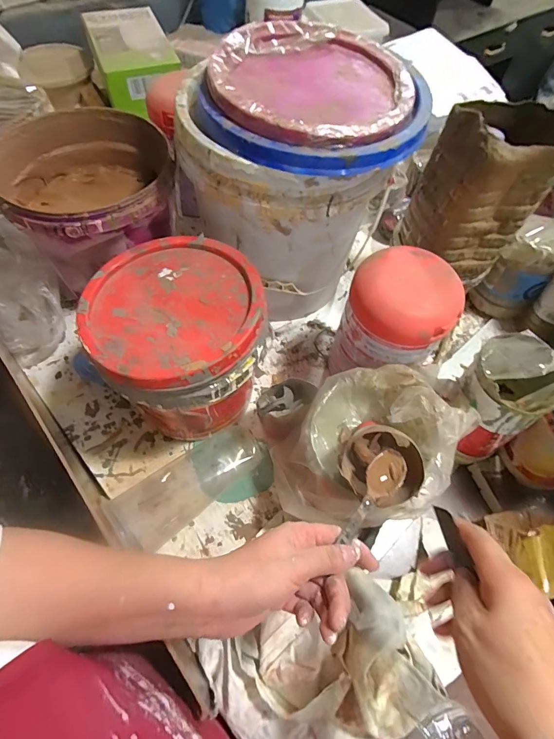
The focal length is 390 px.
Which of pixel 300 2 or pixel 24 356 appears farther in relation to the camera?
pixel 300 2

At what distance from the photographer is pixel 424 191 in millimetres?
497

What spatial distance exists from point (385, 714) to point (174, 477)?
1.081 feet

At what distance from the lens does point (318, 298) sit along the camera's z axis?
0.625m

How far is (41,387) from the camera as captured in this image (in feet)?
1.853

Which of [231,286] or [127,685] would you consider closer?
[127,685]

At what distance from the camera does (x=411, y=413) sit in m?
0.400

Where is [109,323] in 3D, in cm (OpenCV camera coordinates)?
(-17.1, -4.6, 39.3)

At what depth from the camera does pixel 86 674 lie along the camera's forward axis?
0.240 metres

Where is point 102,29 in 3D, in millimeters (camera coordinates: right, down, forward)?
(-379, -741, 840)

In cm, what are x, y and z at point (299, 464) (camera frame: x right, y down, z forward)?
(2.5, 10.7, 43.5)

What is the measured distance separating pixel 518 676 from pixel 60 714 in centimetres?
23.9

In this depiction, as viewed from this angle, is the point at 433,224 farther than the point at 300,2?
No

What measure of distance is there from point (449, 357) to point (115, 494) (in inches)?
20.77

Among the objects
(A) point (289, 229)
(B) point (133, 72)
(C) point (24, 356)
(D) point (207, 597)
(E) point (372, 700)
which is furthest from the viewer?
(B) point (133, 72)

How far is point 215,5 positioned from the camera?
105.2cm

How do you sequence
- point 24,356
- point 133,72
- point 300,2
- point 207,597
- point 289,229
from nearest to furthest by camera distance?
point 207,597 < point 289,229 < point 24,356 < point 133,72 < point 300,2

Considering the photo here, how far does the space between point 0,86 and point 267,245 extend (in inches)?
21.07

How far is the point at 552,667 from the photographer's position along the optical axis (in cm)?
19.4

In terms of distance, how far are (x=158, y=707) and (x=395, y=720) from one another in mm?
235

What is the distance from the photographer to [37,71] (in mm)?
878

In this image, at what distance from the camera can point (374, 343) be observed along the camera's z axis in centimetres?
46.2

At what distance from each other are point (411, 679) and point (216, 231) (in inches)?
21.18
